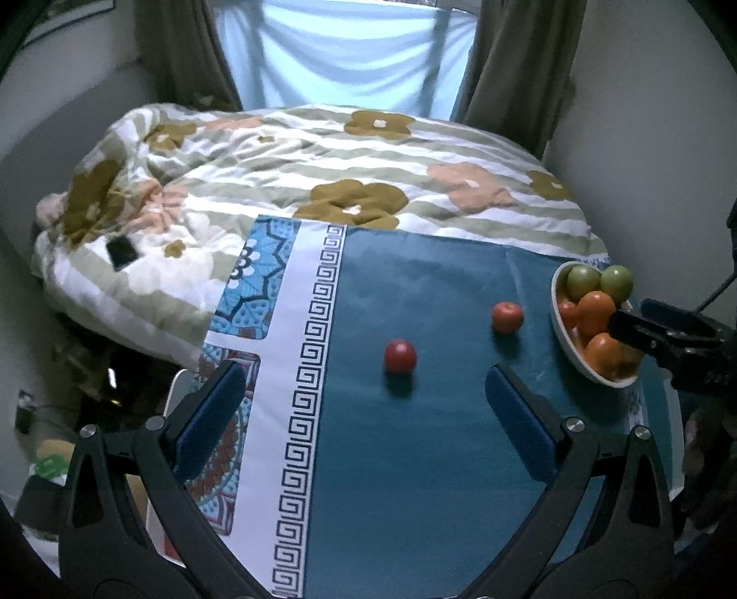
What depth would a depth sensor at the camera report for pixel [342, 237]? In cm, please. Don't use digits.
Thirty-seven centimetres

How far back from the lens is pixel [377, 513]? In cm, please. Don't use digits.
Eighteen centimetres

camera to pixel [355, 467] distance pls
In cm, please. Don't use digits.
Twenty centimetres

What's the depth to pixel [189, 337]? In cm, please. Don't use digits.
Forty-seven centimetres

What depth does the camera see pixel [291, 285] at? In cm, please. Don't use digits.
Thirty-one centimetres

Check whether the distance from the camera to pixel [395, 106] exceeds 80 centimetres.
Yep

